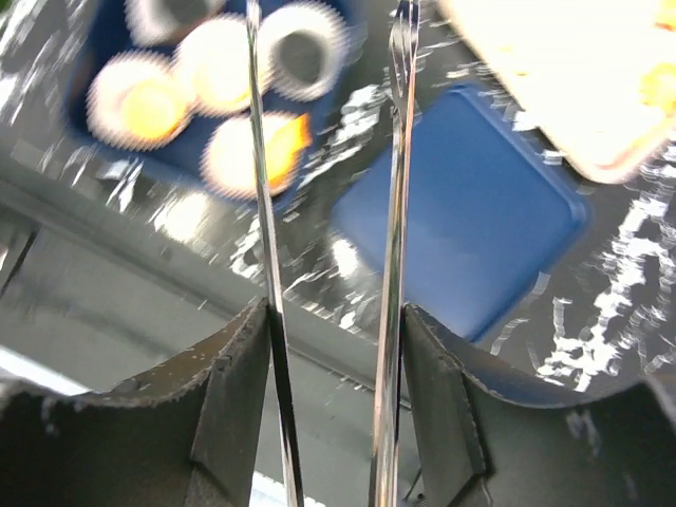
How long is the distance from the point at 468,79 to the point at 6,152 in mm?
422

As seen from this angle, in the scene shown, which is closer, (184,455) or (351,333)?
(184,455)

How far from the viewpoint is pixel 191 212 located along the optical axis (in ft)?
1.225

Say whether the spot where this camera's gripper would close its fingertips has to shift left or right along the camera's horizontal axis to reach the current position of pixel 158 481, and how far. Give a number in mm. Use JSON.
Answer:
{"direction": "left", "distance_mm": 23}

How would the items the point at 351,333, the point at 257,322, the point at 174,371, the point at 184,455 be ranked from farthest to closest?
the point at 351,333 → the point at 257,322 → the point at 174,371 → the point at 184,455

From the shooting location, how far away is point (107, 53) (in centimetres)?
33.6

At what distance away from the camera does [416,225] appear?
0.389 m

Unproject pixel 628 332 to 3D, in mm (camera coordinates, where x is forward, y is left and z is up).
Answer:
(409, -286, -74)

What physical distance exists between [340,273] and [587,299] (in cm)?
24.6

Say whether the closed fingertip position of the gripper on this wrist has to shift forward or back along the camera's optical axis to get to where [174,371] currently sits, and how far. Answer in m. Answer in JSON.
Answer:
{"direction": "back", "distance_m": 0.064}

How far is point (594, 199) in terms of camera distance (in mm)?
400

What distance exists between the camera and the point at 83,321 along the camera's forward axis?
0.367 m

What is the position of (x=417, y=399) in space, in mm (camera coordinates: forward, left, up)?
(101, -19, -35)

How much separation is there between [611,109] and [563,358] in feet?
0.811

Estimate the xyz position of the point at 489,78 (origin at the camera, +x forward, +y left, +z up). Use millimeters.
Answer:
(387, -139, 169)

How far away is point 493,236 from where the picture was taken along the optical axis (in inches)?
15.53

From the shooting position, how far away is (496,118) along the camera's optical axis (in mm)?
390

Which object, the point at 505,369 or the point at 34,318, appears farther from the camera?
the point at 34,318

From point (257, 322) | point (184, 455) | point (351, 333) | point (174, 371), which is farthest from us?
point (351, 333)

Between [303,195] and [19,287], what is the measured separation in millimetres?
264

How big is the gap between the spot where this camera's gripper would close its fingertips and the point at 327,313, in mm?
240

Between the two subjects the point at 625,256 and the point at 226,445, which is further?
the point at 625,256

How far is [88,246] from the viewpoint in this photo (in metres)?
0.372

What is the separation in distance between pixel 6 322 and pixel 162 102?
0.237 m

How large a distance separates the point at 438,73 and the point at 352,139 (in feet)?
0.338

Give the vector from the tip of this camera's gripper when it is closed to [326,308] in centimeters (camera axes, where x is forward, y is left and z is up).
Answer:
(23.7, 1.2, -2.8)

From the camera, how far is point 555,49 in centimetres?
39.0
